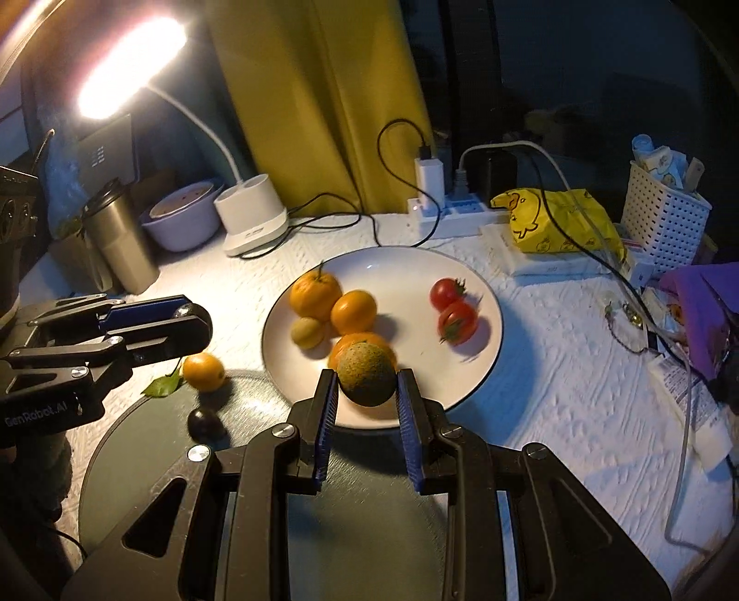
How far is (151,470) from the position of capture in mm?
146

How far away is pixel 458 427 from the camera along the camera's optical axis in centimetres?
7.8

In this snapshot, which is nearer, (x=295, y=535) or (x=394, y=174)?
(x=295, y=535)

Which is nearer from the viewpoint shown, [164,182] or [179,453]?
[179,453]

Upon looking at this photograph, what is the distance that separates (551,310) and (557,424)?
4.21 inches

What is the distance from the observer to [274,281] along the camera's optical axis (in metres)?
0.31

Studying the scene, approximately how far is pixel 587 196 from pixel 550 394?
0.768 feet

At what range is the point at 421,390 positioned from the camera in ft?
0.59

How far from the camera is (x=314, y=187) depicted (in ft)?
1.28

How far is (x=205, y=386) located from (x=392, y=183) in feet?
1.06

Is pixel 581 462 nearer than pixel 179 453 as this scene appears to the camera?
Yes

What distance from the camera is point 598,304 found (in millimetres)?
204

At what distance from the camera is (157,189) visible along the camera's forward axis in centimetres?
39.5

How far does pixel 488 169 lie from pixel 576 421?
26.7 cm

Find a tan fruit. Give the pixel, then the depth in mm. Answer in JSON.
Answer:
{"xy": [366, 379], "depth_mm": 111}

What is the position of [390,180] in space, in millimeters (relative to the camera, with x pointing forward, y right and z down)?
(352, 33, -161)

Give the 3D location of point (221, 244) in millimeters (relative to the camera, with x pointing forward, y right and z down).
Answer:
(398, -225, -90)

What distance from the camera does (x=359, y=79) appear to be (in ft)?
0.84
